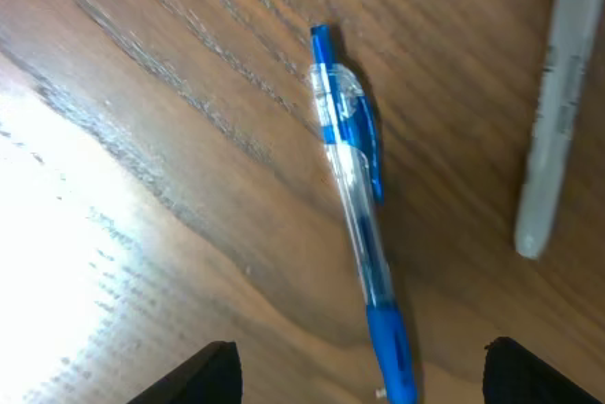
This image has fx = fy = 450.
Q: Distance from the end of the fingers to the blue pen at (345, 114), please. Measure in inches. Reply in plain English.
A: Close to 2.9 inches.
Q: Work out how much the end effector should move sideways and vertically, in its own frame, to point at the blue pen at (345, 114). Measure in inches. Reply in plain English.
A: It's 0.2 inches to the left and 1.6 inches up.
